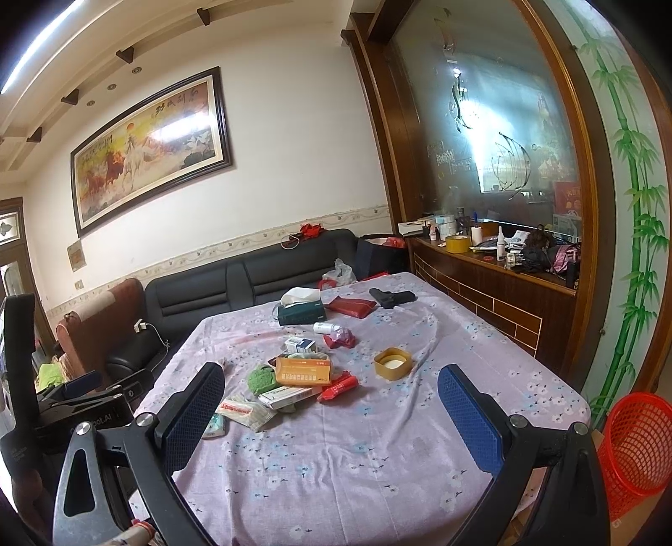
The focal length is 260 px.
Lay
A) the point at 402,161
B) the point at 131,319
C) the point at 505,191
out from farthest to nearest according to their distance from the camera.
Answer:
the point at 131,319 > the point at 402,161 > the point at 505,191

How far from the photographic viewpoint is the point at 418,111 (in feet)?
3.740

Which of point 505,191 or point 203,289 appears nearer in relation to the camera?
point 505,191

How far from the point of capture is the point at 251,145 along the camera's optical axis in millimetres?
1756

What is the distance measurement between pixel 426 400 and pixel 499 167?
867 millimetres

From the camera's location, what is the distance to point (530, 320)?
595 millimetres

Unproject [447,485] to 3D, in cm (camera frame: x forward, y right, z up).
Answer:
(23.6, 15.0, -25.1)

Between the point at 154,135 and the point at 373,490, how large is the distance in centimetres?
265.8

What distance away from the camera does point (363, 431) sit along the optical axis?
37.3 cm

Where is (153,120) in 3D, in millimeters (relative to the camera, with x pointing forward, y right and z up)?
(1520, -1604, 1535)

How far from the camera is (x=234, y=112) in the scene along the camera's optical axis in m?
1.643

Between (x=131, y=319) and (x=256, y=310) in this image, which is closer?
(x=256, y=310)

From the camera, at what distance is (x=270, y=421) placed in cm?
42.7

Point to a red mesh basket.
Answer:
(634, 450)

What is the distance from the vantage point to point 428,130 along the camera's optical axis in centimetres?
113.5

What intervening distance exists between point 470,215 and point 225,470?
1253mm

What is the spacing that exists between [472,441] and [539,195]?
0.877 m

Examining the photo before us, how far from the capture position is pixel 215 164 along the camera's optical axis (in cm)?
175.1

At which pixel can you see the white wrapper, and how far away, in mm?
(248, 412), 413 mm
